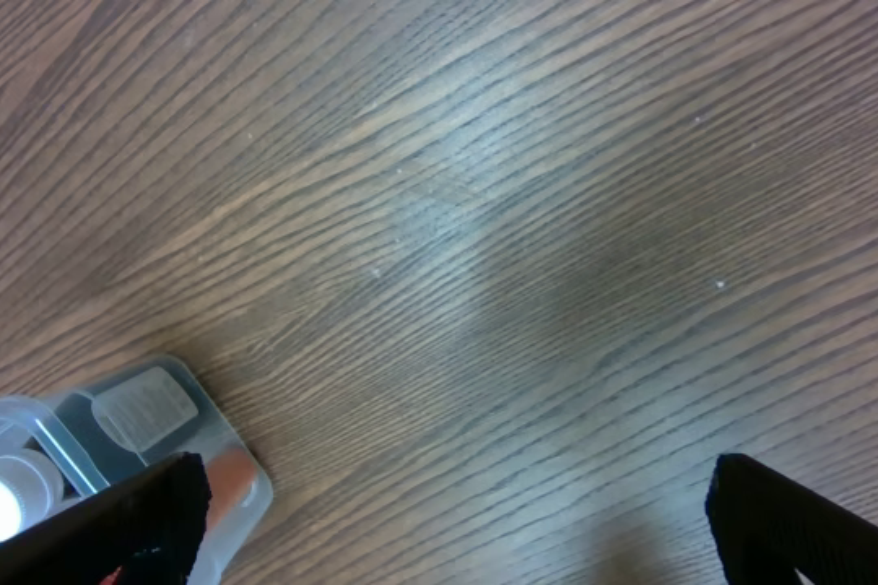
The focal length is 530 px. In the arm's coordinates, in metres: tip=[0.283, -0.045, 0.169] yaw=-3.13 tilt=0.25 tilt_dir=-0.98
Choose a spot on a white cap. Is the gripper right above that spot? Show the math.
White cap: at (5, 496)
Going straight down, the gripper lands at: (501, 281)
Error right in the image ≈ -0.184 m
Error up in the image ≈ -0.067 m
Image right, in the arm's axes = (cos(yaw), sin(yaw)) = (cos(-3.13), sin(-3.13)) = (-1.000, -0.012)
Image up, in the arm's axes = (-sin(yaw), cos(yaw)) = (0.012, -1.000)
Move = error right × image right + error up × image up = -0.184 × (-1.000, -0.012) + (-0.067) × (0.012, -1.000) = (0.183, 0.069) m
New position = tip + move = (0.283, -0.045) + (0.183, 0.069) = (0.466, 0.024) m
Length of the move = √(0.183² + 0.069²) = 0.196 m
Lined up (within 0.02 m)? 0.196 ≥ 0.02, so no
